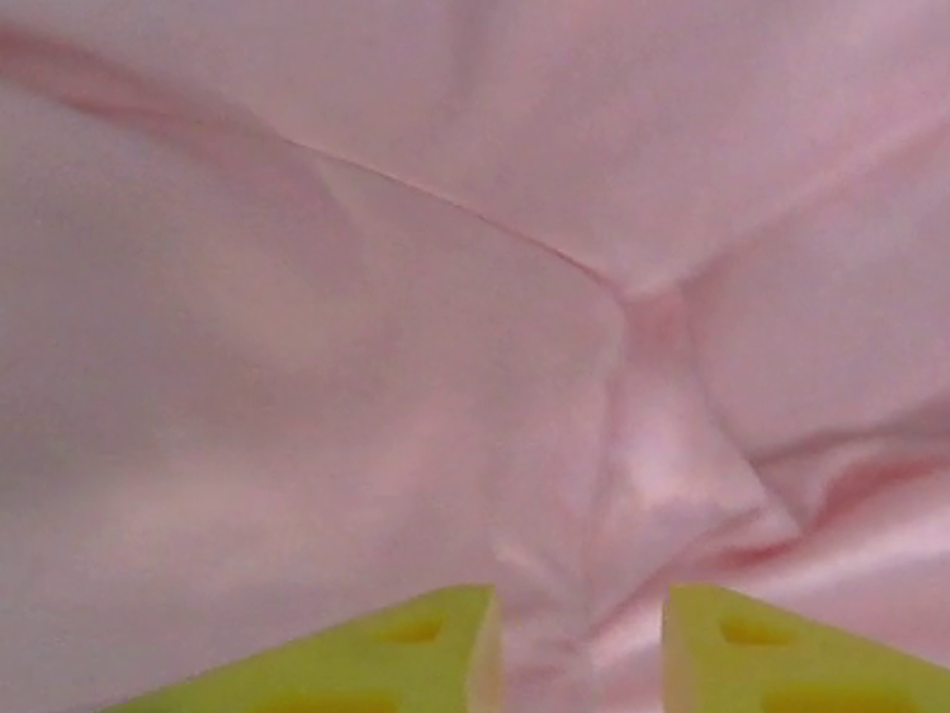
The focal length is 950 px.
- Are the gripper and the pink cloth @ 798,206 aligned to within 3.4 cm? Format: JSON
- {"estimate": false}
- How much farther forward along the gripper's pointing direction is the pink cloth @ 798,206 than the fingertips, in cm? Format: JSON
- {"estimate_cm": 11.2}
